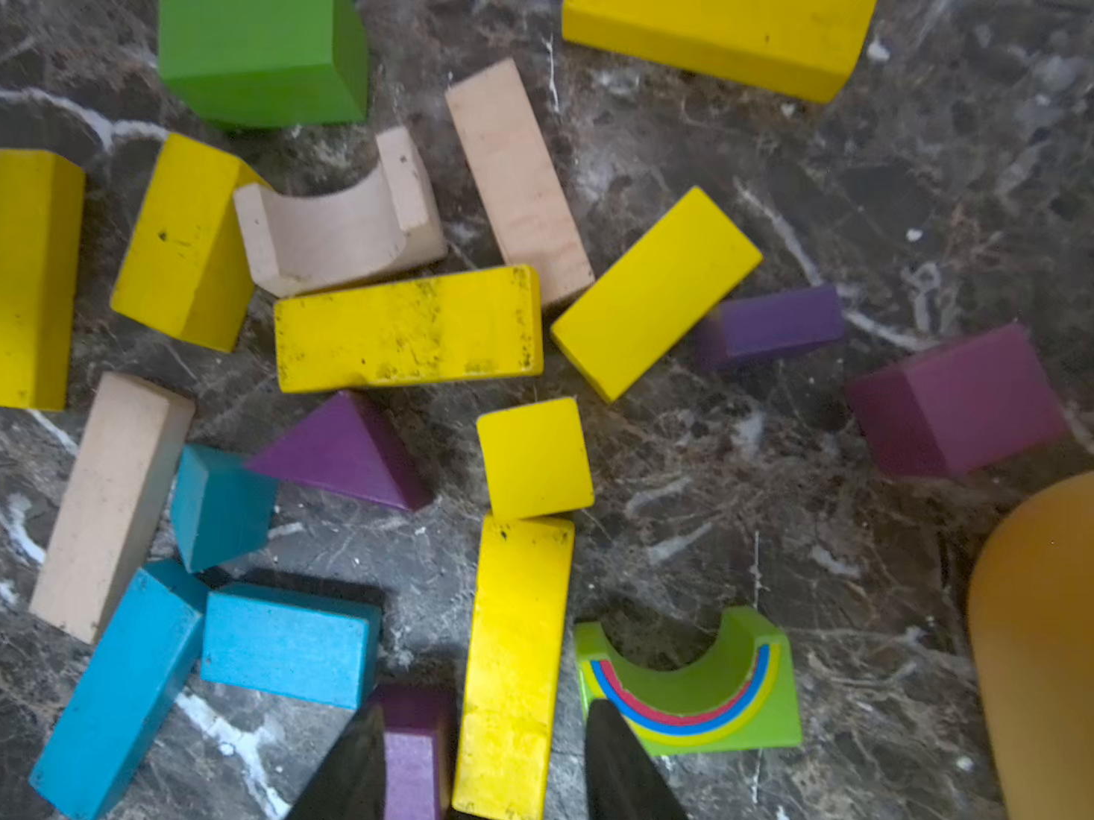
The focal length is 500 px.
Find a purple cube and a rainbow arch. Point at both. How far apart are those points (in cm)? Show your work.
Purple cube: at (416, 756), depth ~ 15.0 cm
Rainbow arch: at (693, 696), depth ~ 14.8 cm
Offset across the image ~ 8.4 cm
Depth offset = 15.0 - 14.8 = 0.2 cm
Total distance = sqrt(offset across the image**2 + depth offset**2) = sqrt(8.4**2 + 0.2**2) = 8.4 cm
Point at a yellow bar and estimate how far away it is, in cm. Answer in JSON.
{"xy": [514, 666], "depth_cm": 16.1}
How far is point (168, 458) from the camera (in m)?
0.186
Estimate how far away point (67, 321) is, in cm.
19.6
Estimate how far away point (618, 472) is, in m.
0.172
